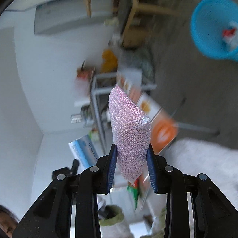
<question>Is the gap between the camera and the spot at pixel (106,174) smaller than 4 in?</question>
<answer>Yes.</answer>
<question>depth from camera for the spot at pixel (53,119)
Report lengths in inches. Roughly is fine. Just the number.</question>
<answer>107</answer>
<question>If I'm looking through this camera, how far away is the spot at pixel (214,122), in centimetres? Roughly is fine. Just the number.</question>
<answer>46</answer>
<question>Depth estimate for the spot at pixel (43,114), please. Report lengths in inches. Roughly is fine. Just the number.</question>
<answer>100</answer>
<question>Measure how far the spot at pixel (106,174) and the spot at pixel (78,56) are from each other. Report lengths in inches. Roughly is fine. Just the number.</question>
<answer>92</answer>
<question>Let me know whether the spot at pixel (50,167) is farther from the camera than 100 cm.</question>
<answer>Yes.</answer>
